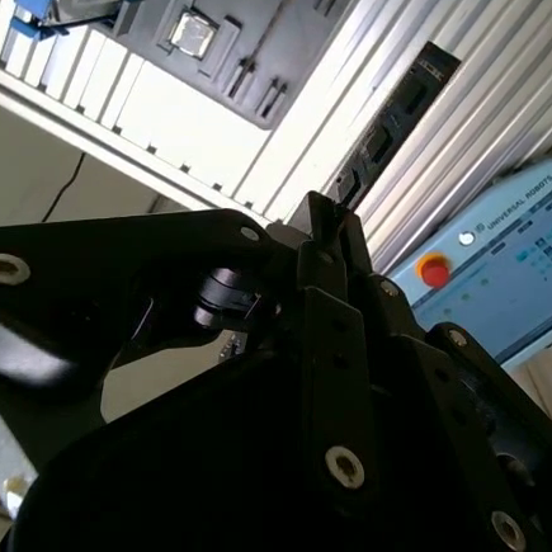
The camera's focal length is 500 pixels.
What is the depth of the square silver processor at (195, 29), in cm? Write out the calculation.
True span ≈ 3.5 cm
Opposite edges: (183, 51), (203, 16)
Apparent span = √((203 − 183)² + (51 − 16)²) = 40 px
Distance from the camera = focal length × true span ÷ apparent span = 500 × 3.5 ÷ 40 = 43.8 cm
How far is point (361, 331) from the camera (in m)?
0.092
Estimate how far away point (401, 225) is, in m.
0.573
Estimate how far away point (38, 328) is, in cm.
6.7
